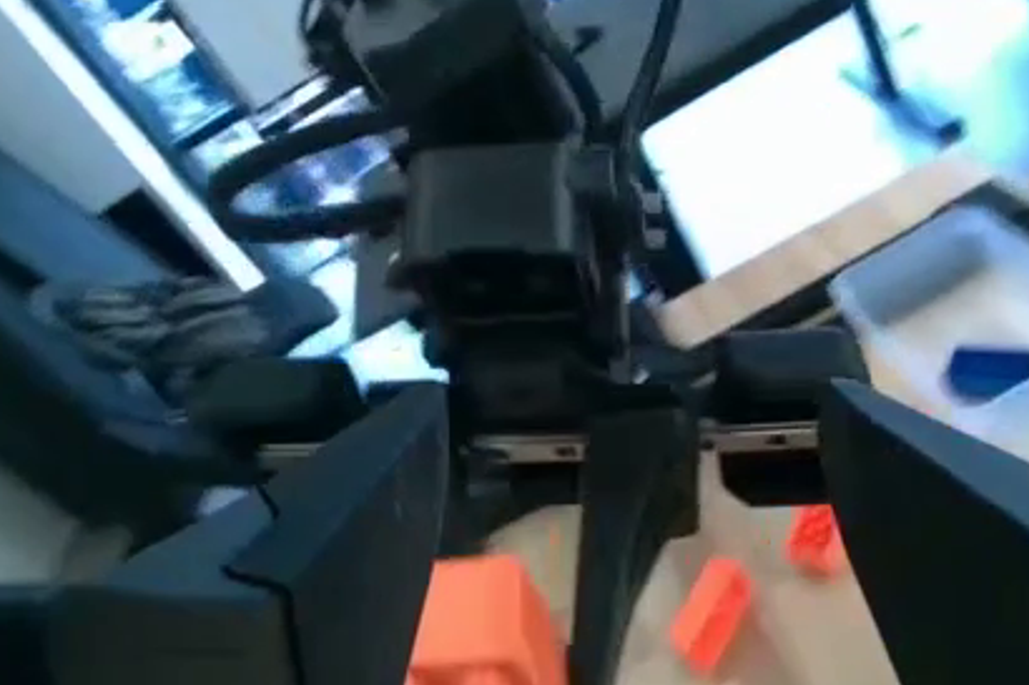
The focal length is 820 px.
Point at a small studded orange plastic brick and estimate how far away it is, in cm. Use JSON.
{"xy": [709, 621], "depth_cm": 51.5}
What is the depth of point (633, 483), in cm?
20.7
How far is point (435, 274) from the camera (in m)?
0.22
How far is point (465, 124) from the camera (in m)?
0.22
